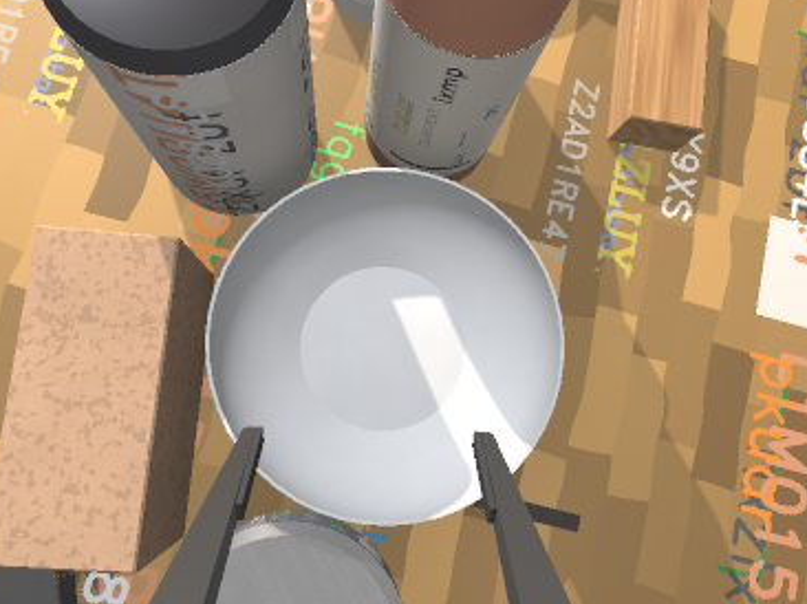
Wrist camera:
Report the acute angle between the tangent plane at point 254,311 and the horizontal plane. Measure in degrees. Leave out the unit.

36

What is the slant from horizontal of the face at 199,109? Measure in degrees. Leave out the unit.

90

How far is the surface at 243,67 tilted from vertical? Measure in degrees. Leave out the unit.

1

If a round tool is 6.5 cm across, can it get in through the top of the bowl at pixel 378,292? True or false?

True.

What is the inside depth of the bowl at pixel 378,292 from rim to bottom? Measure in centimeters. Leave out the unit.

3.2

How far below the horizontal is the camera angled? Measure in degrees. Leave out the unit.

79

